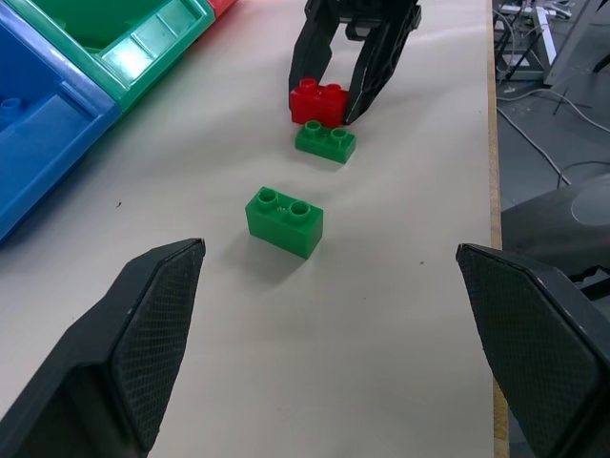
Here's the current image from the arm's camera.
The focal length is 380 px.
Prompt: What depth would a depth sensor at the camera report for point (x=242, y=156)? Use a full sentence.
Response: Point (x=242, y=156) is at a depth of 224mm.

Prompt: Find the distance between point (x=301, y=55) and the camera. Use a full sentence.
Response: Point (x=301, y=55) appears at a camera distance of 235mm.

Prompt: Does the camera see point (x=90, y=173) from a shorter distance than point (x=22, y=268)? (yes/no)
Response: No

